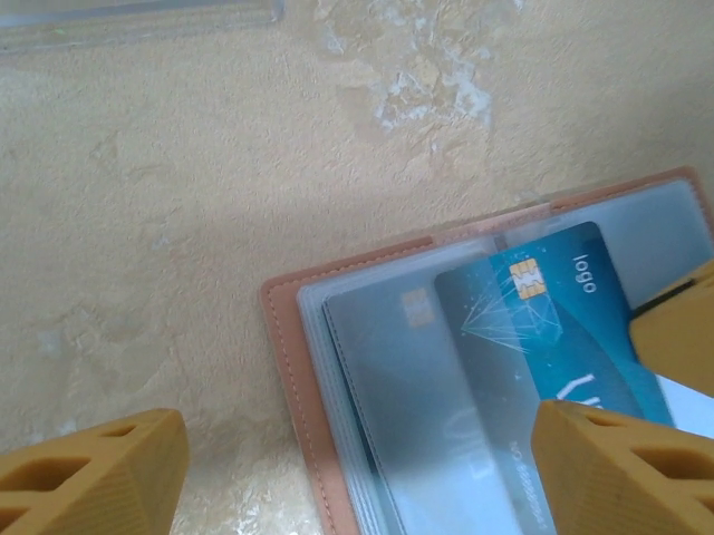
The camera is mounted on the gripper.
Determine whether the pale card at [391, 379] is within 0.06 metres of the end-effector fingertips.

Yes.

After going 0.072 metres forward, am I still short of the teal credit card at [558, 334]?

No.

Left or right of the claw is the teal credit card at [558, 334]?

For the teal credit card at [558, 334], it's right.

